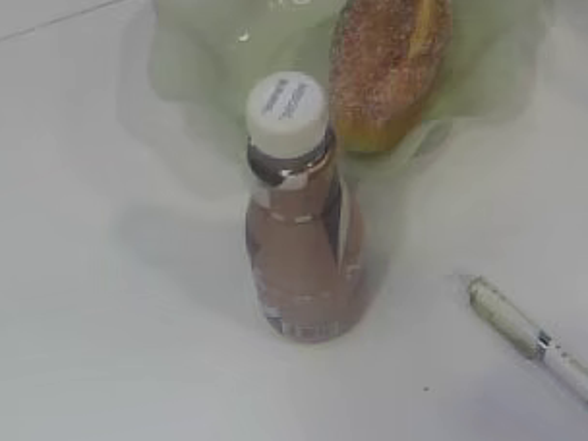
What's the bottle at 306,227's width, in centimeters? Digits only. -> 4.7
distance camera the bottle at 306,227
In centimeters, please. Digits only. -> 41.7
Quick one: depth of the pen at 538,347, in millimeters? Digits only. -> 475
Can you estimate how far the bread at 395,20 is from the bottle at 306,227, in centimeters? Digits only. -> 16.5
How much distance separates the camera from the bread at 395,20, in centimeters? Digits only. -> 51.3
